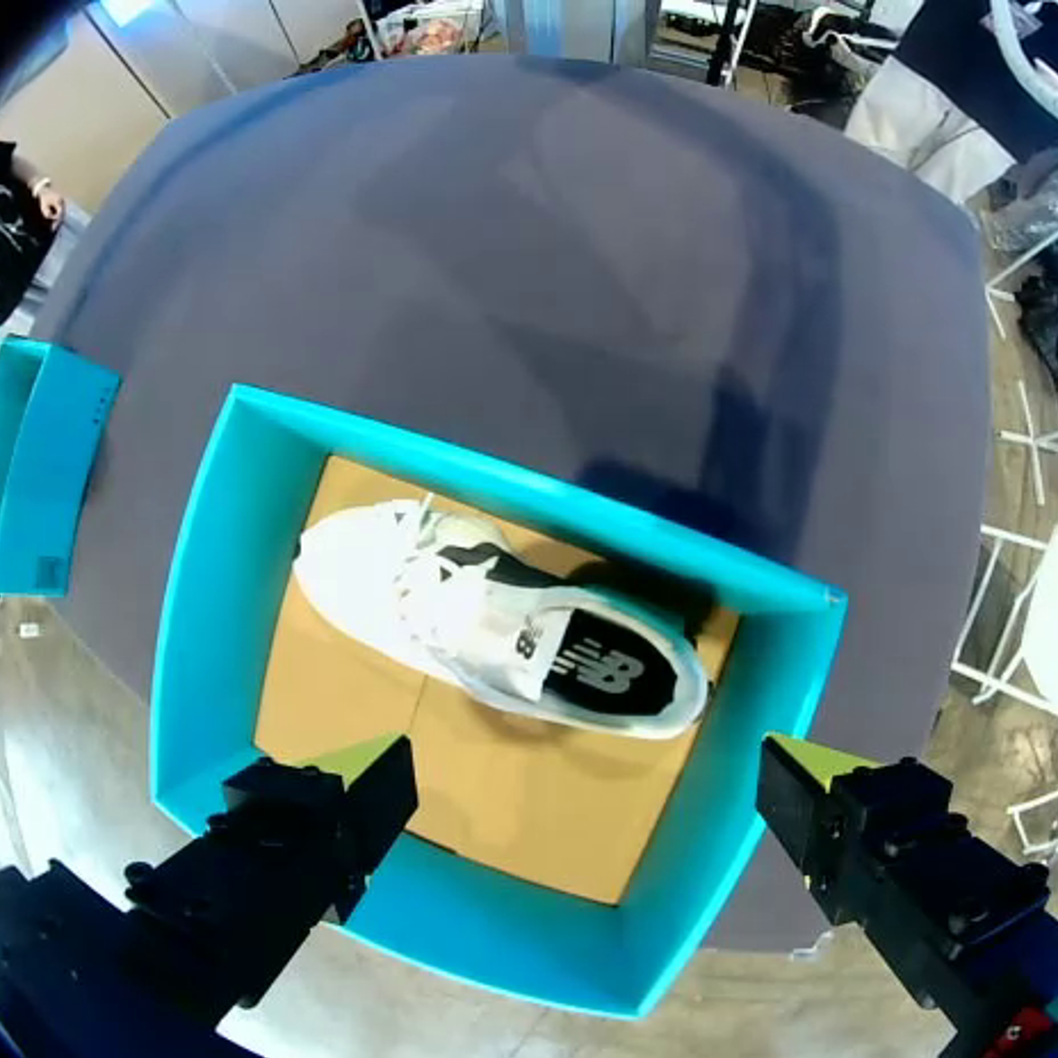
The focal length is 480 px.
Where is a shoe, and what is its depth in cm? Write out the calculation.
Position in the image: (427, 587)
Endpoints: (468, 691), (530, 566)
Size in the image = sqrt((530 - 468)**2 + (691 - 566)**2) = 140 px
Real size ~ 8.0 cm
Distance from the camera = focal length * real size / size in the image = 480 * 8.0 / 140 = 27.4 cm
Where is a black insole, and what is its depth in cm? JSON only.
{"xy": [609, 671], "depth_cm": 30.4}
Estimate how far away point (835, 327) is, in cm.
37.7
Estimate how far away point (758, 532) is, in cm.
36.3
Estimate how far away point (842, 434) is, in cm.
37.0
